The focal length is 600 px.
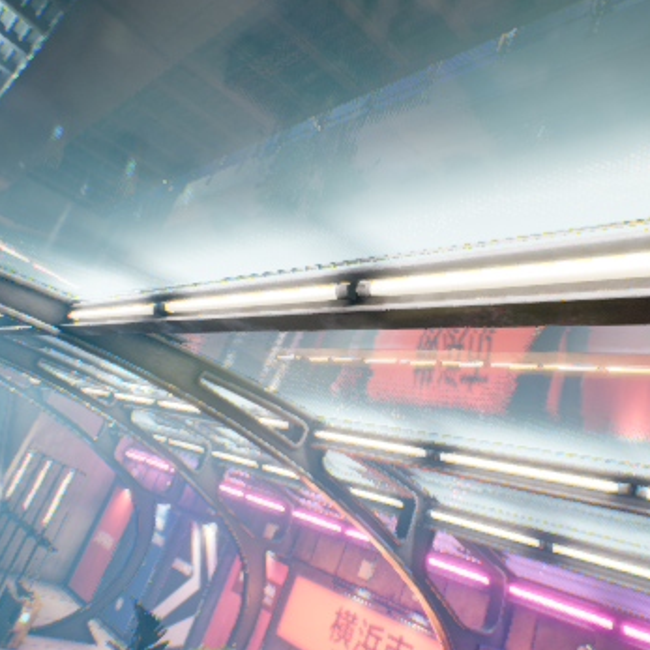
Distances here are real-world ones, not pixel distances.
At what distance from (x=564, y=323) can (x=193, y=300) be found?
116 inches

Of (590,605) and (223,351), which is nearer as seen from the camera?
(590,605)

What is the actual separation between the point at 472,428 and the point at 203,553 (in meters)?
25.0

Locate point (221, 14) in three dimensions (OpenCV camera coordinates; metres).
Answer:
(-1.92, -5.99, 11.77)

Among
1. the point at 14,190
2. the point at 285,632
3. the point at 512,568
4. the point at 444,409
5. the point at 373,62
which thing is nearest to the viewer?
the point at 512,568

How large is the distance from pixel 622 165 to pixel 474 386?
4597 centimetres

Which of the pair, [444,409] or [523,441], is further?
[444,409]

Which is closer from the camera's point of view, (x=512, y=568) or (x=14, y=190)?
(x=512, y=568)

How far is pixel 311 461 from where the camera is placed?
28.6ft

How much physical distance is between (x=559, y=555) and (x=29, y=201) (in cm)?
2632

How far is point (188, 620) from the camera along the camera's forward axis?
19763mm

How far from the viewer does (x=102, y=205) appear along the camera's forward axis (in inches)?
1102

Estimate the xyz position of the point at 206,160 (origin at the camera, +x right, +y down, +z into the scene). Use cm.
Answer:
(-382, -549, 2043)

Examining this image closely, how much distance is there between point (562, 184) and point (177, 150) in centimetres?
1308

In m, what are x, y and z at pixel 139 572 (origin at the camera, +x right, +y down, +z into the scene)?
(-6.78, 9.21, 23.25)

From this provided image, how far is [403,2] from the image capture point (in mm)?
11933

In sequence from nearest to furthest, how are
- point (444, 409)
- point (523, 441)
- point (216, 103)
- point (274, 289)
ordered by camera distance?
point (274, 289) < point (216, 103) < point (523, 441) < point (444, 409)

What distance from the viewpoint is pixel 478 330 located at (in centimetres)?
2323

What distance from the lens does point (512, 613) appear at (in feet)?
38.0

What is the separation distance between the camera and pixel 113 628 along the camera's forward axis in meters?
22.8

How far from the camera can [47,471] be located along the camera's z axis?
77.6 feet

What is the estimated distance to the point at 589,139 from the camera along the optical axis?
43.0 ft

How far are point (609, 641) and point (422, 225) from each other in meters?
12.1
